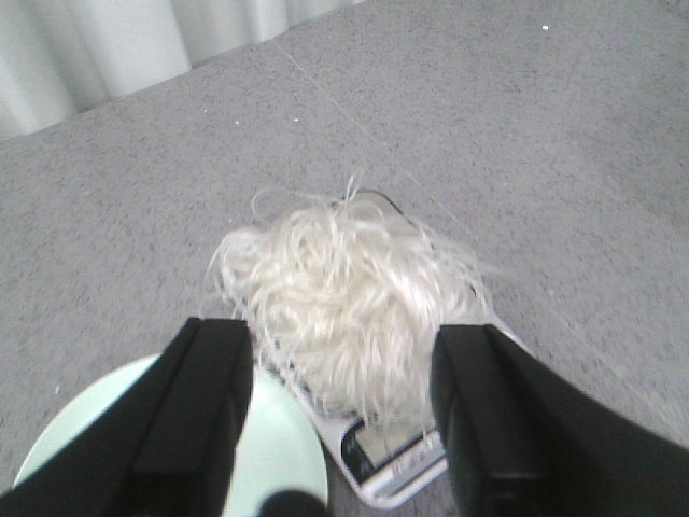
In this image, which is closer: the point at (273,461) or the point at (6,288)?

Looks like the point at (273,461).

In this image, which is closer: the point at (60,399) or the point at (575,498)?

Looks like the point at (575,498).

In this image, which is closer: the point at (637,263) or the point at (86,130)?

Looks like the point at (637,263).

